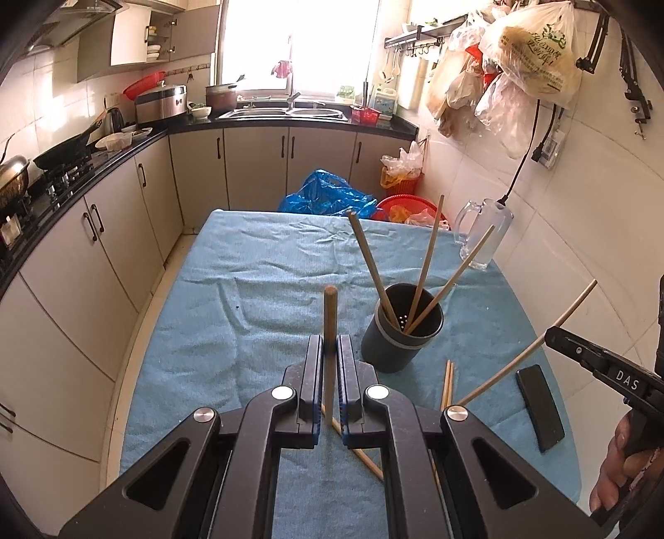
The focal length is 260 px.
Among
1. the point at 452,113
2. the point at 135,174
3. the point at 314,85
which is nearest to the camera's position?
the point at 452,113

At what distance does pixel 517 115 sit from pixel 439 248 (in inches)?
19.23

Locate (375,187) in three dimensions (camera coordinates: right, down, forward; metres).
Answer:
(0.277, -0.547, 1.487)

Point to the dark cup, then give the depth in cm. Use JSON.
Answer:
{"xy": [400, 336], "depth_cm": 26.5}

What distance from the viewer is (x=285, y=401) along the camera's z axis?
7.1 centimetres

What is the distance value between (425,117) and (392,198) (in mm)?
619

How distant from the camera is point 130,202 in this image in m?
0.883

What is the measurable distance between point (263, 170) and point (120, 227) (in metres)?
0.855

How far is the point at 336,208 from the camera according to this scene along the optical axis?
0.830 metres

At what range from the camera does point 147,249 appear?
111.6cm

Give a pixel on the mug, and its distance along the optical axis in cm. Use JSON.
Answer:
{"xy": [496, 219], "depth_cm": 45.3}

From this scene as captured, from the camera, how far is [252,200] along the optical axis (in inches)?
58.48

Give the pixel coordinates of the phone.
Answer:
(540, 408)

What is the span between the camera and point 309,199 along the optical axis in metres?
0.941

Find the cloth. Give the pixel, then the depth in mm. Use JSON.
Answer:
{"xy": [257, 290], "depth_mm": 403}

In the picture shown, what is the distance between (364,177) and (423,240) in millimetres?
998

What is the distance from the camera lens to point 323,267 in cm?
46.5

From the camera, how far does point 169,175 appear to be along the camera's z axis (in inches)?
48.16

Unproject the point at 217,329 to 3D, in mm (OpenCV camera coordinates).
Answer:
(-164, 77, 339)

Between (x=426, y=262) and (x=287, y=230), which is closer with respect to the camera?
(x=426, y=262)

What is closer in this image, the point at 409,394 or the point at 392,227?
the point at 409,394
